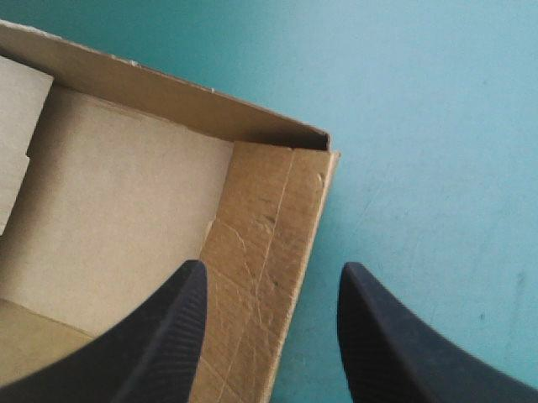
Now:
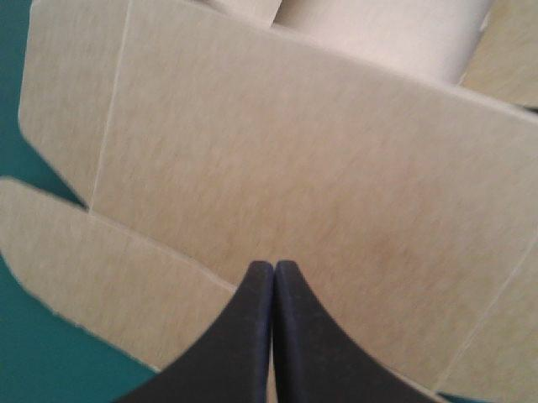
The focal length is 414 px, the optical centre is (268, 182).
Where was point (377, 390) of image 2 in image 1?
on the gripper
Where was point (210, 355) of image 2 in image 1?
on the gripper
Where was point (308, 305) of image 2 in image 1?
on the gripper
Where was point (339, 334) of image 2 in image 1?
on the gripper
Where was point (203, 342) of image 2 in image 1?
on the gripper
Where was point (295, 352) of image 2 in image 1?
on the gripper
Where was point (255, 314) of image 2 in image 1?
on the gripper
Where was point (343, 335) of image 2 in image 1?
on the gripper
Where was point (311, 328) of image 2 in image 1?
on the gripper
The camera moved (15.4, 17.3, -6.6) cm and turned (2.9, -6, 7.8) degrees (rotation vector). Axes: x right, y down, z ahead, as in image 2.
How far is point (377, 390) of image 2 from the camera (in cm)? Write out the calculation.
Same point in image 1: it moves with the camera, so can't triangulate
Estimated depth ≈ 6.2 cm
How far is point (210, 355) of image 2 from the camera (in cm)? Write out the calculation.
Same point in image 1: it moves with the camera, so can't triangulate
Estimated depth ≈ 7.3 cm
